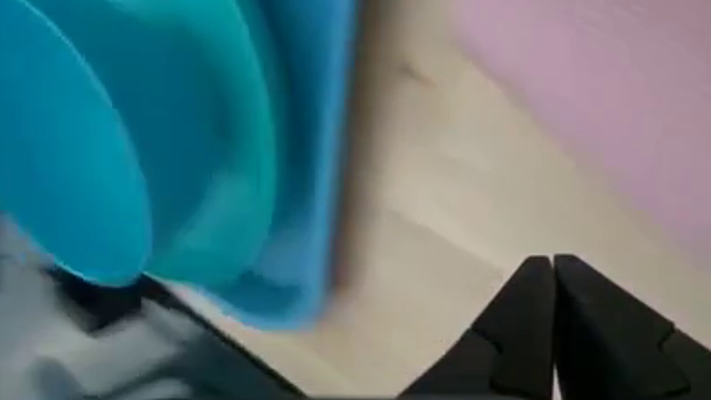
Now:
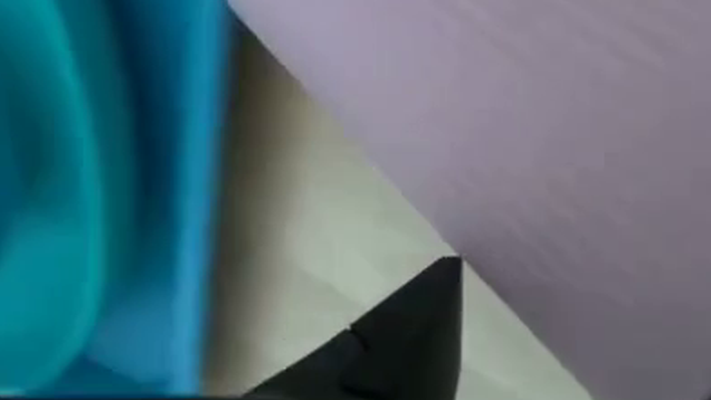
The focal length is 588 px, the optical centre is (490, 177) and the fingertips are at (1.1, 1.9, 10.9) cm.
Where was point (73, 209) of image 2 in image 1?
[250, 166]
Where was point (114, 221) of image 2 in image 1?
[279, 174]
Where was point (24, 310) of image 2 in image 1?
[211, 236]
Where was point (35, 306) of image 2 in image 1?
[219, 233]
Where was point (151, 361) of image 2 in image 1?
[289, 270]
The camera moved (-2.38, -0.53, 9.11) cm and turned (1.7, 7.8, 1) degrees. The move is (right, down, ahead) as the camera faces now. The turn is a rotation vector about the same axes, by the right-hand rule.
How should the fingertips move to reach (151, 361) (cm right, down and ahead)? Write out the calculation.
In image 1: (289, 270)
Lens distortion: small
Without the rotation = (289, 270) rotated by (-1.7, -7.8, -1) degrees = (195, 298)
Disparity in y = 298 − 361 = -63 px
Pixels from centre = 298 − 177 = 121 px
Depth = (focal length × move down − pixels from centre × move ahead) ÷ disparity = (588 × (-0.53) − 121 × 9.11) ÷ (-63) = (-311.64 − 1102.31) ÷ (-63) = -1413.95 ÷ (-63) = 22.4 cm
Right of the camera ≈ -13.1 cm
Down from the camera ≈ 7.1 cm
Offset = (right, down, depth) − fingertips = (-13.1, 7.1, 22.4) − (1.1, 1.9, 10.9) = (-14.2, 5.2, 11.5) cm
Between the fingers? no
